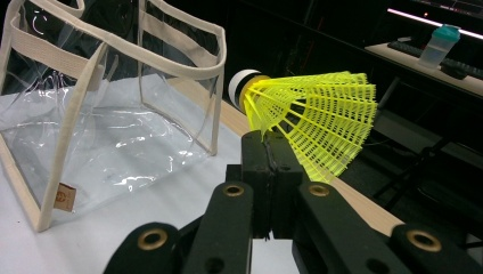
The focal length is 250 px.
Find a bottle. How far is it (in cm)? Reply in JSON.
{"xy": [435, 48], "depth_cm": 91.8}
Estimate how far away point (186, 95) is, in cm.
56.0
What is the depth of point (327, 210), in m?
0.063
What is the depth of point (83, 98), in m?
0.236
